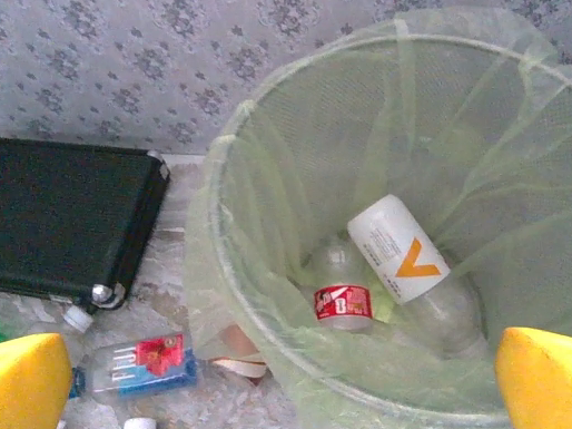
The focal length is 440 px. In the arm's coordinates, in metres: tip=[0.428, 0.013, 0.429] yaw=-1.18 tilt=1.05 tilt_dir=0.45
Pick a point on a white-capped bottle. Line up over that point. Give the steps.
White-capped bottle: at (441, 304)
Going straight down, the gripper lands at: (311, 422)
Gap right in the image ≈ 0.125 m
Gap up in the image ≈ 0.125 m
Image right, in the arm's axes = (cos(yaw), sin(yaw)) = (cos(-1.18), sin(-1.18)) = (0.381, -0.925)
Image up, in the arm's axes = (-sin(yaw), cos(yaw)) = (0.925, 0.381)
Move = gap right × image right + gap up × image up = 0.125 × (0.381, -0.925) + 0.125 × (0.925, 0.381) = (0.163, -0.068) m
New position = tip + move = (0.428, 0.013) + (0.163, -0.068) = (0.591, -0.055) m
Length of the move = √(0.163² + (-0.068)²) = 0.177 m
Lined up before the move (within 0.02 m)? 0.177 ≥ 0.02, so no
